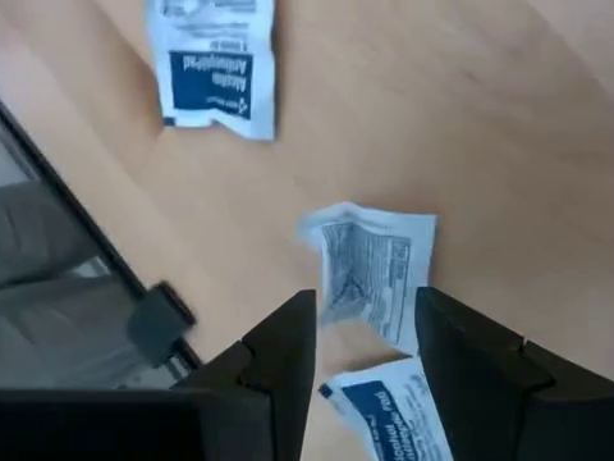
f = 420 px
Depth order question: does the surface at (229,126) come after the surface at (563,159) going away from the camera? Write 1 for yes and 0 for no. 1
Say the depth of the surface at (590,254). 8.9 centimetres
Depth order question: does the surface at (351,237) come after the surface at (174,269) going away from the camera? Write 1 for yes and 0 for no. 0
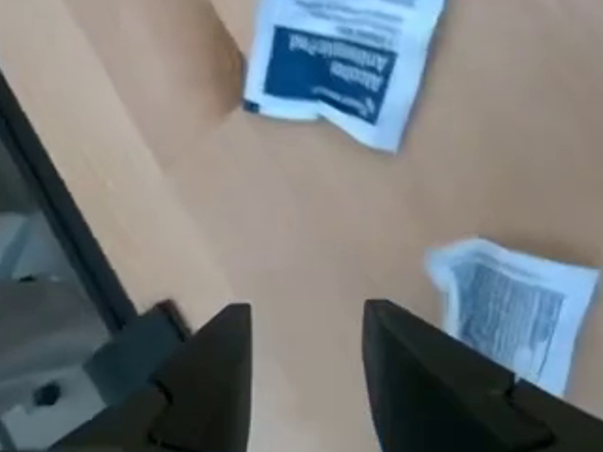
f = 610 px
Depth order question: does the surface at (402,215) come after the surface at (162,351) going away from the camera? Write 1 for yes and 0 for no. 0
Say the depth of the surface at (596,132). 13.9 centimetres
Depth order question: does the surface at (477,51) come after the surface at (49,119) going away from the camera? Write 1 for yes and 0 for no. 0
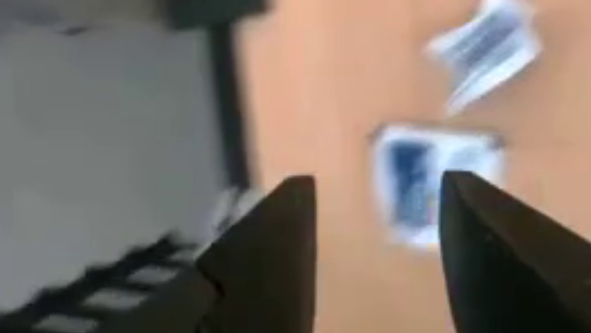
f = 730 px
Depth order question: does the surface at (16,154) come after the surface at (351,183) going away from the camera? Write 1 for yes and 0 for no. 1
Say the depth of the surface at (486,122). 27.1 centimetres
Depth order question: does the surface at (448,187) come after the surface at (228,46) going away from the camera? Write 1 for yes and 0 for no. 0
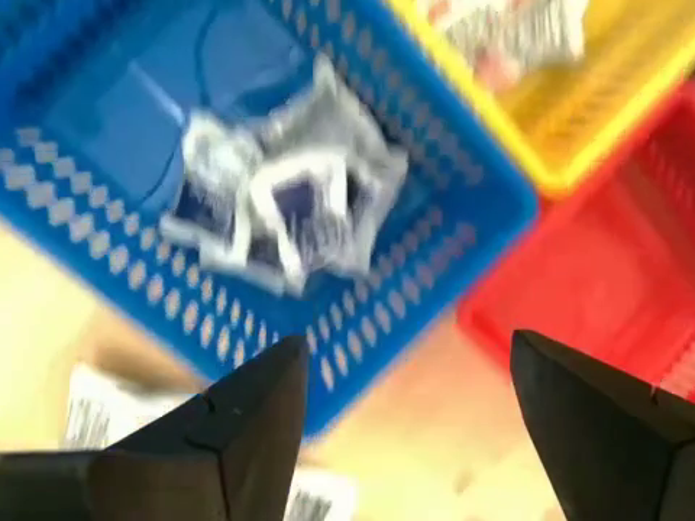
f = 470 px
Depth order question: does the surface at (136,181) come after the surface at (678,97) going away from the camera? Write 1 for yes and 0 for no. 1
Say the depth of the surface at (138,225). 16.7 centimetres
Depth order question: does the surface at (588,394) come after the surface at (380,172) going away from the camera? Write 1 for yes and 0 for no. 0
